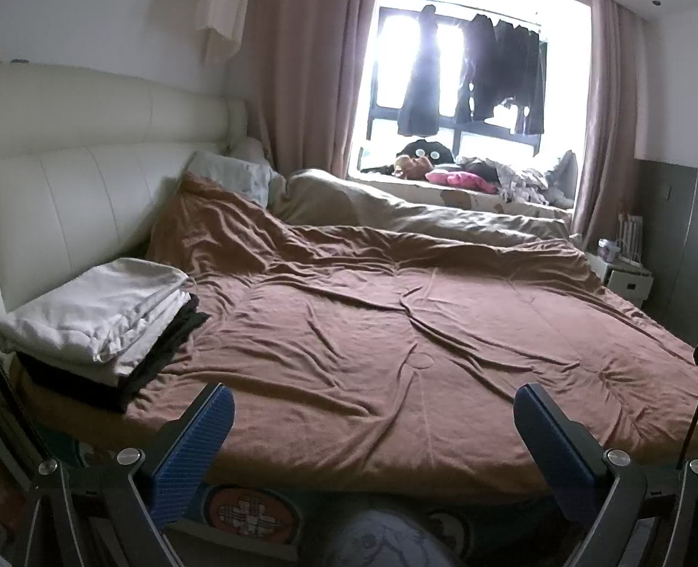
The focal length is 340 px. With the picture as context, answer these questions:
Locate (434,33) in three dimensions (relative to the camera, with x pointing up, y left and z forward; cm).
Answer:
(184.9, -59.5, 192.1)

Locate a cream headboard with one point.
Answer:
(74, 180)

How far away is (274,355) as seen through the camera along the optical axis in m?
0.559

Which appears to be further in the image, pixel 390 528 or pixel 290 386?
pixel 290 386

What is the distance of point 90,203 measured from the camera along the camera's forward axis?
743mm

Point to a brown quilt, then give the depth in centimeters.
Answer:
(396, 339), 65.7 centimeters

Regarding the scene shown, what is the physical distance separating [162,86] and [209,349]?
46.75 inches

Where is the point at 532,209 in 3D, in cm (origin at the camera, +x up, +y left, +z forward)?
(46.8, -114.2, 185.1)

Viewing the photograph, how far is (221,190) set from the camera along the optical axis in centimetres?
114.6

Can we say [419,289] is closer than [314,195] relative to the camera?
Yes

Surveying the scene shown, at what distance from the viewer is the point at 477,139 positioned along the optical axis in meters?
2.385

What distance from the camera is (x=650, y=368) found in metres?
0.531

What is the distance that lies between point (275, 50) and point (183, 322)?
1.765m

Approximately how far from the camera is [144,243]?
103.7cm

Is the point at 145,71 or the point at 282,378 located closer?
the point at 282,378

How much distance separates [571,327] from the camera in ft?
2.385

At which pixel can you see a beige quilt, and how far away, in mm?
(424,213), 1419 mm

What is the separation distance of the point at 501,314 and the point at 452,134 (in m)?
2.105

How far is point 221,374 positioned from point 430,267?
0.793 m

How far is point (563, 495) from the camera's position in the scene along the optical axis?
6.6 cm
